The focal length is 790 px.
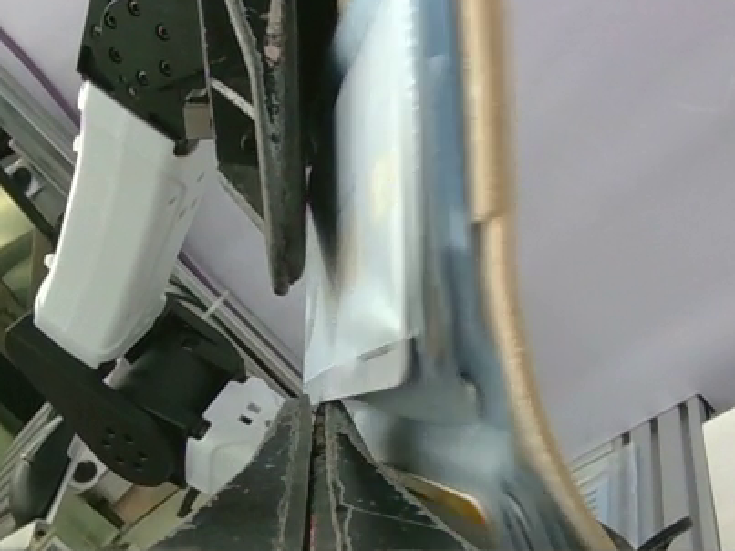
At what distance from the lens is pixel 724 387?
0.70 m

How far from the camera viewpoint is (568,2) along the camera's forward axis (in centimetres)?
59.9

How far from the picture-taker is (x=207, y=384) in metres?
0.47

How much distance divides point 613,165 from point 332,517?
1.968 feet

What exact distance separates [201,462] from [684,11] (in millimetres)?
455

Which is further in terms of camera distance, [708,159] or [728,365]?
[728,365]

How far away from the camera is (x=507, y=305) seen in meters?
0.09

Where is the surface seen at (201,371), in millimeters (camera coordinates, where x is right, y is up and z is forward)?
(-101, -58, 472)

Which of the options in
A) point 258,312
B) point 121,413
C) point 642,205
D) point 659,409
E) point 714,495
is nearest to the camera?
point 121,413

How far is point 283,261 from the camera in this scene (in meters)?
0.14

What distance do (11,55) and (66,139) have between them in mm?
94

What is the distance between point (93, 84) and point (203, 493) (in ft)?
0.81

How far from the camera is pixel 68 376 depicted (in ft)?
1.45

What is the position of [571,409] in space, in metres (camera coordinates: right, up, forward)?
(0.193, -0.128, 0.754)

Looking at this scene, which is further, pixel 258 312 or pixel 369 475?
pixel 258 312

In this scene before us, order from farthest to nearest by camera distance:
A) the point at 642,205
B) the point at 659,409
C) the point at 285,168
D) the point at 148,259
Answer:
1. the point at 659,409
2. the point at 642,205
3. the point at 148,259
4. the point at 285,168

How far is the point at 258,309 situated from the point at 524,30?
0.37 m

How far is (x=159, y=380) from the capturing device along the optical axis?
0.46m

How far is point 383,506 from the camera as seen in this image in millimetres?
90

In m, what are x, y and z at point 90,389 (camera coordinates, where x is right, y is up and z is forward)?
(-0.160, -0.066, 0.442)

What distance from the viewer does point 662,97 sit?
61.1 centimetres

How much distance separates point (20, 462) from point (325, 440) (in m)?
0.59
